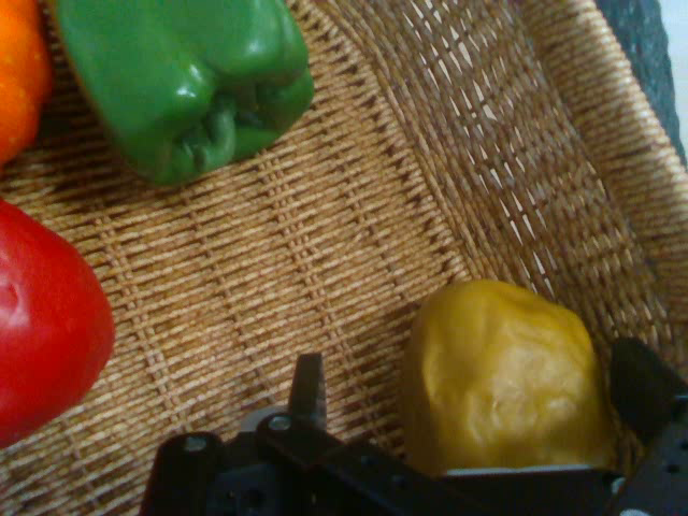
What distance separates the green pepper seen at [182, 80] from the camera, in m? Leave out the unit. 0.174
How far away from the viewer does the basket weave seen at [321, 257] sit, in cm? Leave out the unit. 23.2
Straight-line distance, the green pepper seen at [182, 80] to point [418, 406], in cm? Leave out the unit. 11.4
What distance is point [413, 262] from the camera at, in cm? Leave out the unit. 23.7
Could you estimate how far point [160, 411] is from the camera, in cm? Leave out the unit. 21.4
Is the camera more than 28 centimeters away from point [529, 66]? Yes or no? no
